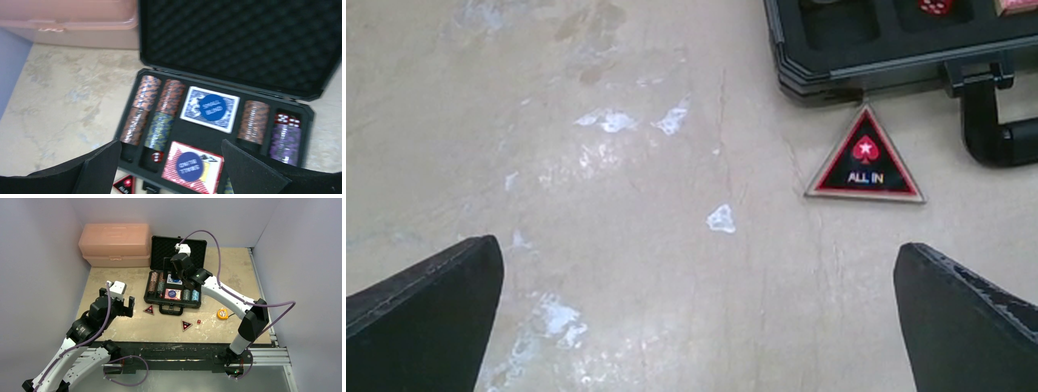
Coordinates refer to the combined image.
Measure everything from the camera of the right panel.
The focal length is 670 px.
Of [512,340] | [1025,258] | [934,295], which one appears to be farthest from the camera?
[512,340]

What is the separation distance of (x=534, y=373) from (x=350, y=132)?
0.201 meters

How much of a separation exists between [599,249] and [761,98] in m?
0.135

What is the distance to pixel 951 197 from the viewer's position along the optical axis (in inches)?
14.97

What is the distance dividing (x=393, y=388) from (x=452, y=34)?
1.263 ft

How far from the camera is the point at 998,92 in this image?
0.381 meters

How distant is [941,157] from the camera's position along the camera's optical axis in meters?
0.385

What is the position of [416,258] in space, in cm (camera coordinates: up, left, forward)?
(-3.7, 16.7, 41.6)

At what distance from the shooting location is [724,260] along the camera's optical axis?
1.282 feet

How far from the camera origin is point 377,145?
0.436m

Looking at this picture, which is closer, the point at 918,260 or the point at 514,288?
the point at 918,260

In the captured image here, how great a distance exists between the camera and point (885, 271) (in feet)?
1.237

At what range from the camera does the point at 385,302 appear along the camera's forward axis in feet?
0.345

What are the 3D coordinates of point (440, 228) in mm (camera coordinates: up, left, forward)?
(-19, 154, 418)

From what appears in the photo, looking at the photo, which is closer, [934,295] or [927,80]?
[934,295]

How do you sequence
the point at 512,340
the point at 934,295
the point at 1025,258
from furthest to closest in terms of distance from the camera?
the point at 512,340, the point at 1025,258, the point at 934,295

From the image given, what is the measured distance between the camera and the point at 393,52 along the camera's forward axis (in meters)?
0.449

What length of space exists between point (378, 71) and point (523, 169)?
127 mm

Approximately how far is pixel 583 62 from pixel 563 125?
0.144ft

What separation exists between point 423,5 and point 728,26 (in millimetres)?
210

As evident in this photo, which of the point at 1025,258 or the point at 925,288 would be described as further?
the point at 1025,258

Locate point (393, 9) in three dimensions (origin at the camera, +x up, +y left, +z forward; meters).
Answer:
(0.128, 0.205, 0.456)

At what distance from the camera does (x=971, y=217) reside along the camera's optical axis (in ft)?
1.235
